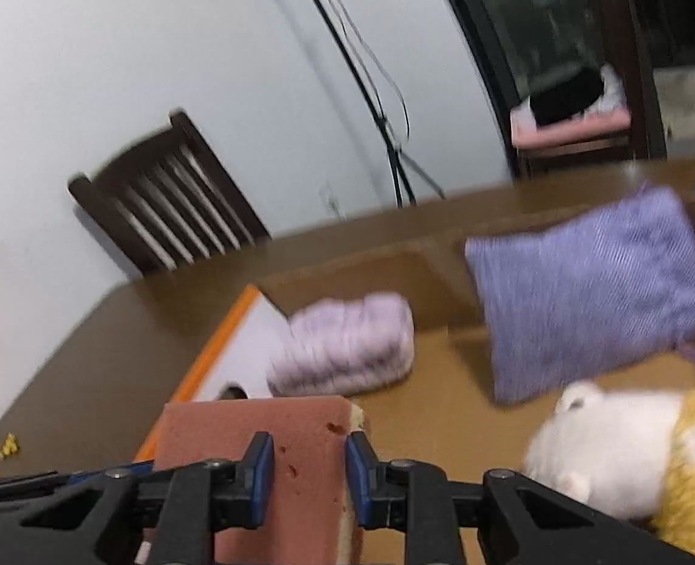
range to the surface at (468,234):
27.2 centimeters
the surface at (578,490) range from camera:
14.0 centimeters
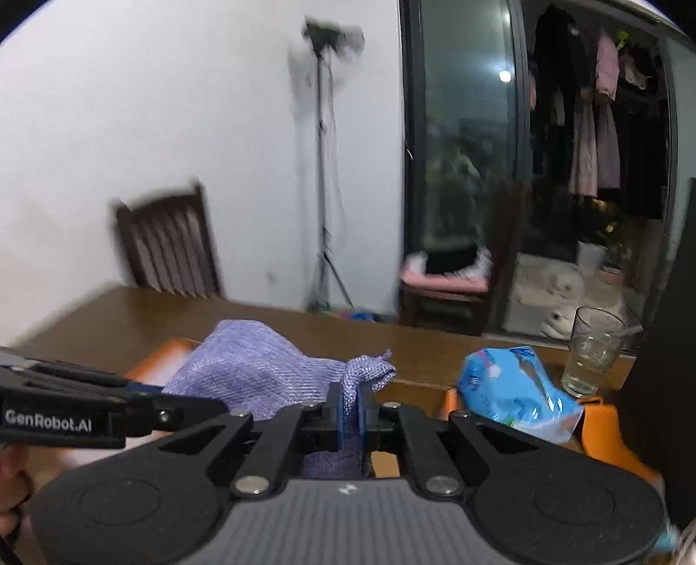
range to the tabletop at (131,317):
57.7 centimeters
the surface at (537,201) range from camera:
262.7 centimeters
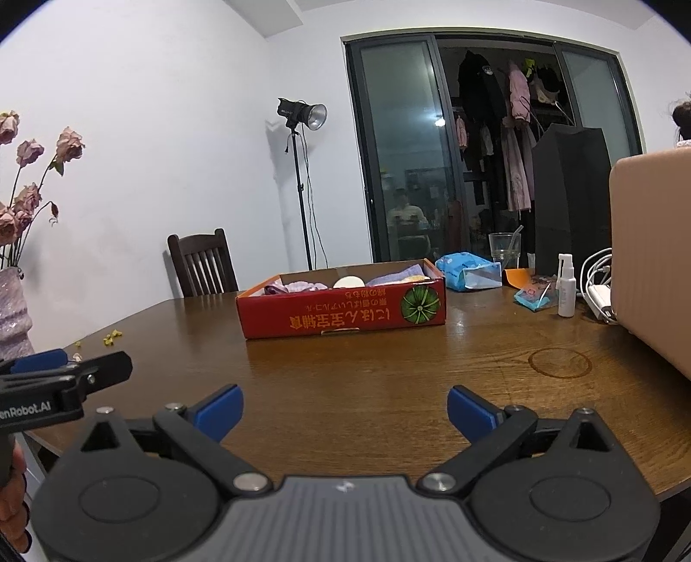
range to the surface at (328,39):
168.5 centimeters
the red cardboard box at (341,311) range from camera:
46.9 centimeters
